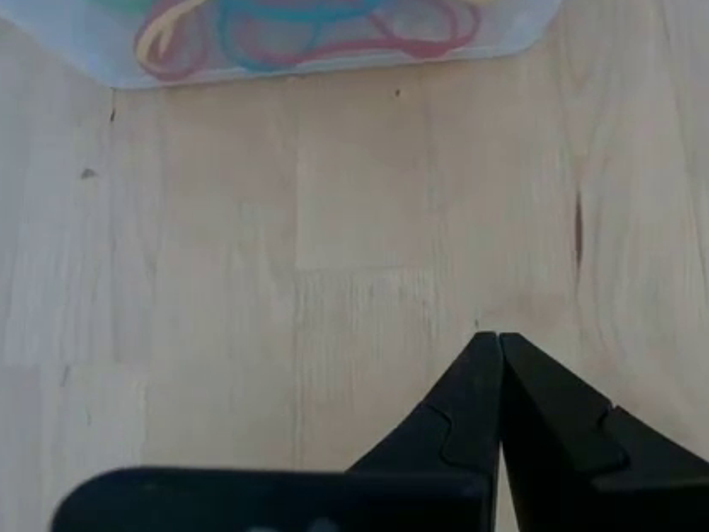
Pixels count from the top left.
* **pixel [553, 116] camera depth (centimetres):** 19.2
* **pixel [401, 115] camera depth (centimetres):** 19.7
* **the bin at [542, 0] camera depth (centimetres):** 17.1
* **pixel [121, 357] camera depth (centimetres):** 18.7
